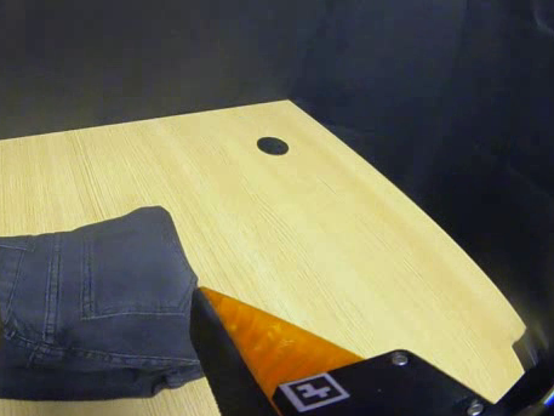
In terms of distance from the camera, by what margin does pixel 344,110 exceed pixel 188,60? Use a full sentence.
With pixel 188,60 set to zero depth, pixel 344,110 sits at 11.6 inches.
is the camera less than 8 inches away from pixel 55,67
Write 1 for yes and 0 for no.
0
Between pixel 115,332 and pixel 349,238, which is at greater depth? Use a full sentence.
Of pixel 115,332 and pixel 349,238, the one with the larger depth is pixel 349,238.
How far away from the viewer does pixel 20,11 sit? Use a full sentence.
Pixel 20,11 is at a depth of 14.7 inches.
